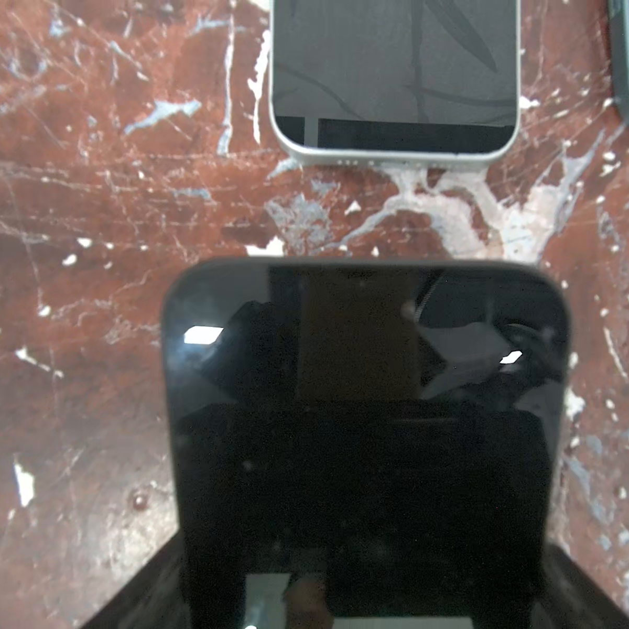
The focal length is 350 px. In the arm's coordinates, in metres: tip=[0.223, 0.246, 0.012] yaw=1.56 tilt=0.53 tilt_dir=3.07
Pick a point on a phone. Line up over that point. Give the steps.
Phone: at (394, 77)
Going straight down, the gripper lands at: (350, 507)
Offset right in the image ≈ 0.013 m
Offset up in the image ≈ 0.115 m
Image right, in the arm's axes = (cos(yaw), sin(yaw)) = (cos(1.56), sin(1.56)) = (0.011, 1.000)
Image up, in the arm's axes = (-sin(yaw), cos(yaw)) = (-1.000, 0.011)
Move = offset right × image right + offset up × image up = 0.013 × (0.011, 1.000) + 0.115 × (-1.000, 0.011) = (-0.115, 0.014) m
New position = tip + move = (0.223, 0.246) + (-0.115, 0.014) = (0.108, 0.260) m
Length of the move = √((-0.115)² + 0.014²) = 0.116 m
Lined up to begin with (within 0.02 m)? 0.116 ≥ 0.02, so no
